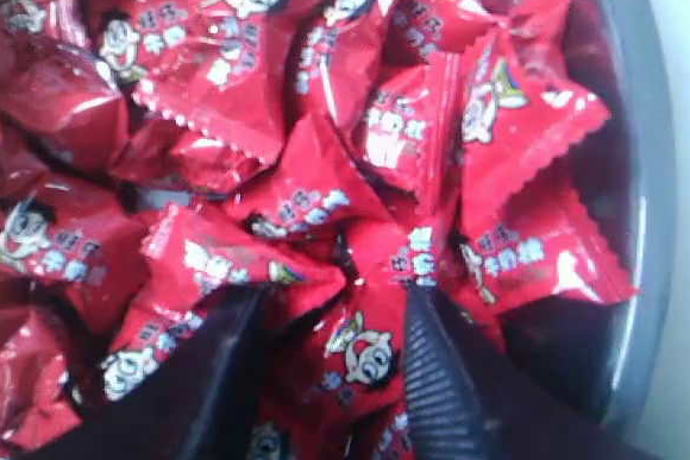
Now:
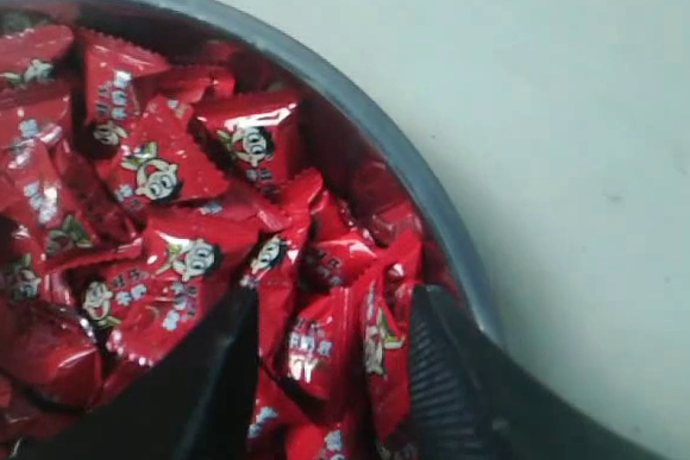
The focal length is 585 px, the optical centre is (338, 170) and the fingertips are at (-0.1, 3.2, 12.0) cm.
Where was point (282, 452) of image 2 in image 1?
[346, 247]
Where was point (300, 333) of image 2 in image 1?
[383, 109]
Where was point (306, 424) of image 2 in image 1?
[384, 220]
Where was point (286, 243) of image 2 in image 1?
out of view
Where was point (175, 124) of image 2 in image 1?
out of view
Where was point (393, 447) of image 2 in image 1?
[486, 252]
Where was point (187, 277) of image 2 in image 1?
[244, 13]
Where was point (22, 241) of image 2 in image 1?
out of view
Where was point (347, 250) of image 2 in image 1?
[455, 7]
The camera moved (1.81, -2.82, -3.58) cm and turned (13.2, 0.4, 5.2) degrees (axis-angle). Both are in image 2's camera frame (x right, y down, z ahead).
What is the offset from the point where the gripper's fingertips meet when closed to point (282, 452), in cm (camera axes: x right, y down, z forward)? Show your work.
Match in image 1: (346, 247)
Lens distortion: small
Without the rotation = (346, 247) rotated by (-13.2, -0.4, -5.2) degrees = (356, 390)
Shift in x = 356 - 282 = 74 px
Pixels from centre = 356 - 338 = 18 px
Depth = (focal length * move right - pixels from centre * move ahead) / shift = (585 * 1.81 - 18 * (-3.58)) / 74 = (1058.85 - (-64.44)) / 74 = 1123.29 / 74 = 15.2 cm
Right of the camera = (x - centre x) * depth / focal length = (282 - 338) * 15.2 / 585 = -1.5 cm
Down from the camera = (y - centre y) * depth / focal length = (452 - 170) * 15.2 / 585 = 7.3 cm
Offset = (right, down, depth) - fingertips = (-1.5, 7.3, 15.2) - (-0.1, 3.2, 12.0) = (-1.4, 4.1, 3.2) cm
Is that point where the fingertips would close? no
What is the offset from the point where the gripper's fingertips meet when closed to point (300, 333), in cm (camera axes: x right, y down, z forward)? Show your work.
Match in image 1: (383, 109)
Lens distortion: small
Without the rotation = (383, 109) rotated by (-13.2, -0.4, -5.2) degrees = (379, 241)
Shift in y = 241 - 333 = -92 px
Pixels from centre = 241 - 170 = 71 px
Depth = (focal length * move down - pixels from centre * move ahead) / shift = (585 * (-2.82) - 71 * (-3.58)) / (-92) = (-1649.7 - (-254.18)) / (-92) = -1395.52 / (-92) = 15.2 cm
Right of the camera = (x - centre x) * depth / focal length = (300 - 338) * 15.2 / 585 = -1.0 cm
Down from the camera = (y - centre y) * depth / focal length = (333 - 170) * 15.2 / 585 = 4.2 cm
Offset = (right, down, depth) - fingertips = (-1.0, 4.2, 15.2) - (-0.1, 3.2, 12.0) = (-0.9, 1.0, 3.2) cm
Is that point where the fingertips would close? no
